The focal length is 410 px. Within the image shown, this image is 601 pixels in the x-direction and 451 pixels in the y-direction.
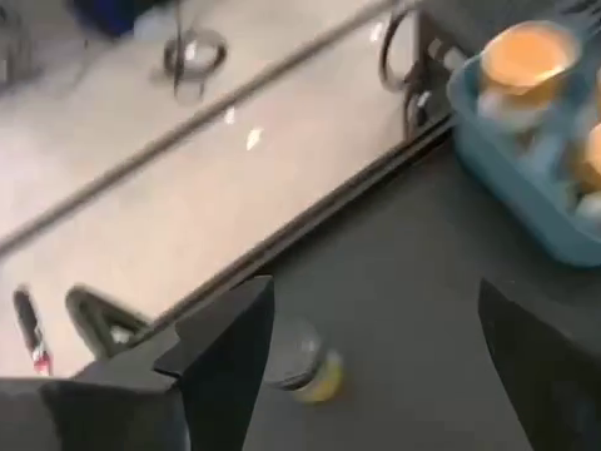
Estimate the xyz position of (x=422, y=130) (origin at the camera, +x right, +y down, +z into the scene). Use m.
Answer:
(0.125, -0.097, 0.406)

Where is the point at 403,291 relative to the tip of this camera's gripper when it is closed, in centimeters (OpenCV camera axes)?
(7.0, 3.7, 23.7)

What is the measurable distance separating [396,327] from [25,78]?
8.171 feet

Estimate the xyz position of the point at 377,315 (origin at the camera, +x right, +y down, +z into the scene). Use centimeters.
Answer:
(6.6, 7.6, 34.1)

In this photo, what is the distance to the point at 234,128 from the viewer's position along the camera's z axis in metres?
1.709

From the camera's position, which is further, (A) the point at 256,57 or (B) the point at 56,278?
(A) the point at 256,57

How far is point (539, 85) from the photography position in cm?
28.5

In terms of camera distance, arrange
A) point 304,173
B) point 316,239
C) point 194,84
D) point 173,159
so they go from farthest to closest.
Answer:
point 194,84 > point 173,159 > point 304,173 > point 316,239

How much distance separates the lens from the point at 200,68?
1.935m

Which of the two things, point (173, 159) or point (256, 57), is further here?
point (256, 57)

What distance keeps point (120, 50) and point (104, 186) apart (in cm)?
82.9

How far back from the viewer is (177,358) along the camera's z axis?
2.57 inches

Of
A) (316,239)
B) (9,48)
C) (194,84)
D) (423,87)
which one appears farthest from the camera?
(9,48)

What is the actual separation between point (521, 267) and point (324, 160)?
122.9 centimetres

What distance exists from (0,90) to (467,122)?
8.282ft

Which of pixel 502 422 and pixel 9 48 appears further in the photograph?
pixel 9 48

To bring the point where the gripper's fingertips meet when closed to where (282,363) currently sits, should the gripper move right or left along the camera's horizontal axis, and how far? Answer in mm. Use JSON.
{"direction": "left", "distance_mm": 31}

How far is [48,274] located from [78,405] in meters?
1.775

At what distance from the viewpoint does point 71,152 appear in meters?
1.843

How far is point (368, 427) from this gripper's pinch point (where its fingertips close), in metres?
0.236

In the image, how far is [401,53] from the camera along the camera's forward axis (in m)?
1.641

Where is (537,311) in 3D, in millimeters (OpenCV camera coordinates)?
(48, 17, 77)

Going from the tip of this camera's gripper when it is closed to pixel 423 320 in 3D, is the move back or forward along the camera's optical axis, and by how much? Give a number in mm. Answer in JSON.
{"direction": "forward", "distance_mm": 222}

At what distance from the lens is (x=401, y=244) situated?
0.367m

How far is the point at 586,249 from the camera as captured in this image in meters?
0.287

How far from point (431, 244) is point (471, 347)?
0.096m

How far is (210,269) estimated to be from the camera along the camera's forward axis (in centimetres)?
142.2
